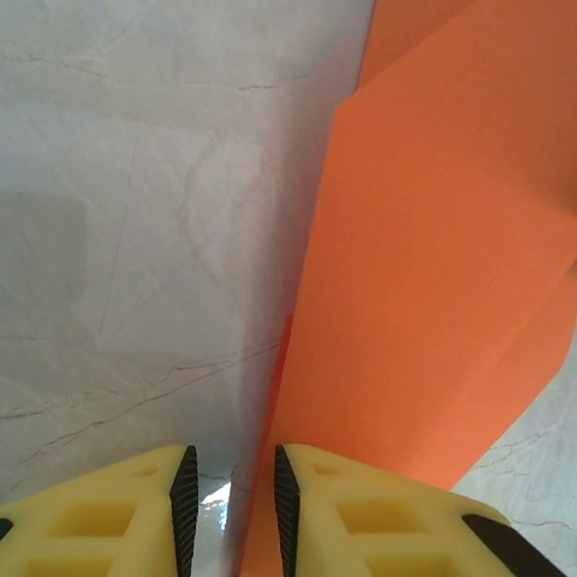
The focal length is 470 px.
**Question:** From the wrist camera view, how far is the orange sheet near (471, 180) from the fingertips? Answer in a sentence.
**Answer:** From the fingertips, the distance to the orange sheet comes to 3 inches.

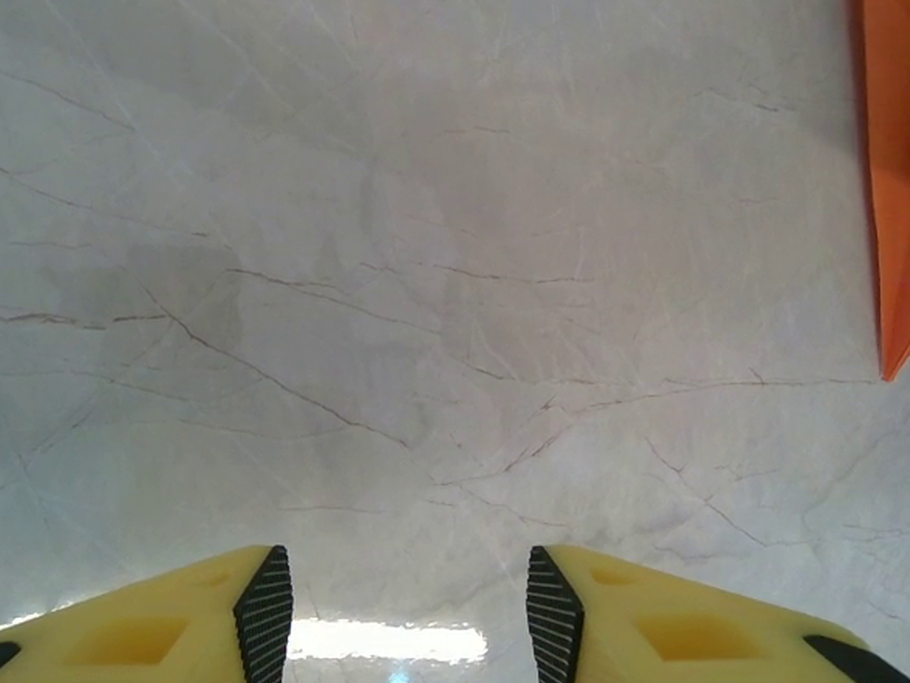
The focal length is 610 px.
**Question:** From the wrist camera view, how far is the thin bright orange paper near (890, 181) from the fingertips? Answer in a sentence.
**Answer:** From the fingertips, the distance to the thin bright orange paper comes to 8 inches.

